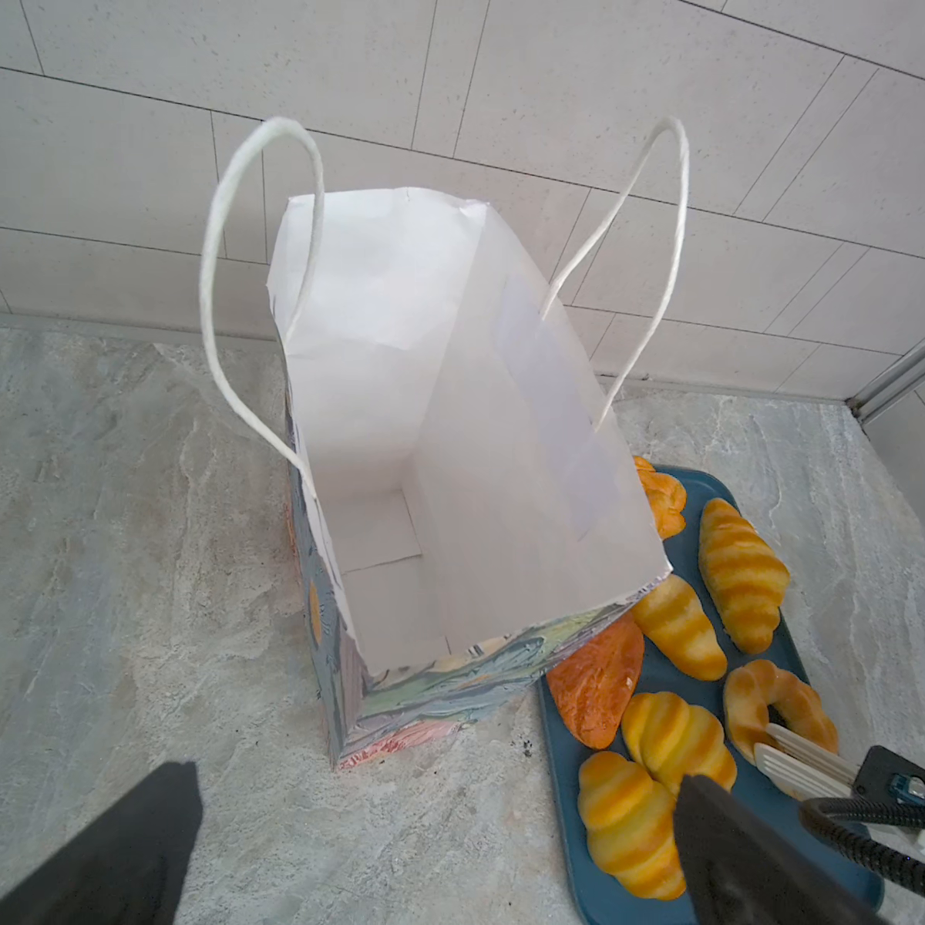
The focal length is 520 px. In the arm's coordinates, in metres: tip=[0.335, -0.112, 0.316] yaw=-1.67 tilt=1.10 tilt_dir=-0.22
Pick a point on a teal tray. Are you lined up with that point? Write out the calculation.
Teal tray: at (590, 891)
Spot straight below the gripper: (320, 861)
Offset right in the picture ≈ 0.191 m
Offset up in the picture ≈ -0.017 m
Picture right, in the arm's axes = (cos(yaw), sin(yaw)) = (cos(-1.67), sin(-1.67)) = (-0.099, -0.995)
Picture up, in the arm's axes = (-sin(yaw), cos(yaw)) = (0.995, -0.099)
Move = offset right * picture right + offset up * picture up = 0.191 * (-0.099, -0.995) + (-0.017) * (0.995, -0.099) = (-0.036, -0.188) m
Target = tip + move = (0.335, -0.112) + (-0.036, -0.188) = (0.299, -0.300) m
Distance to move = sqrt((-0.036)^2 + (-0.188)^2) = 0.191 m
Lined up (within 0.02 m)? 0.191 >= 0.02, so no
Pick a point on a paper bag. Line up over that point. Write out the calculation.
Paper bag: at (430, 316)
Spot straight below the gripper: (320, 861)
Offset right in the picture ≈ 0.022 m
Offset up in the picture ≈ 0.262 m
Picture right, in the arm's axes = (cos(yaw), sin(yaw)) = (cos(-1.67), sin(-1.67)) = (-0.099, -0.995)
Picture up, in the arm's axes = (-sin(yaw), cos(yaw)) = (0.995, -0.099)
Move = offset right * picture right + offset up * picture up = 0.022 * (-0.099, -0.995) + 0.262 * (0.995, -0.099) = (0.259, -0.048) m
Target = tip + move = (0.335, -0.112) + (0.259, -0.048) = (0.594, -0.160) m
Distance to move = sqrt(0.259^2 + (-0.048)^2) = 0.263 m
Already lined up (within 0.02 m)? 0.263 >= 0.02, so no
